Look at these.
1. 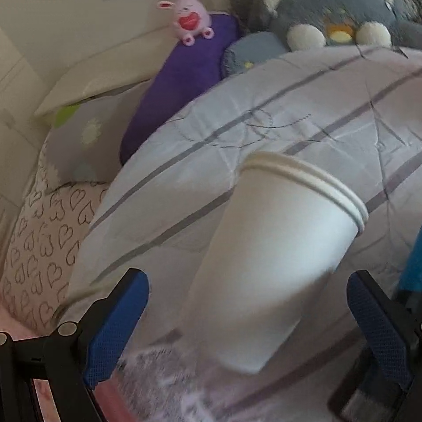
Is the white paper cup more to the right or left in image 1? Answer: right
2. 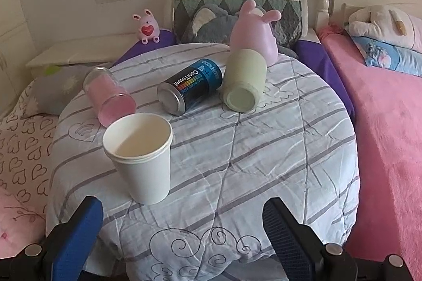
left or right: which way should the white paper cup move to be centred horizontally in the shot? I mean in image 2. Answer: right
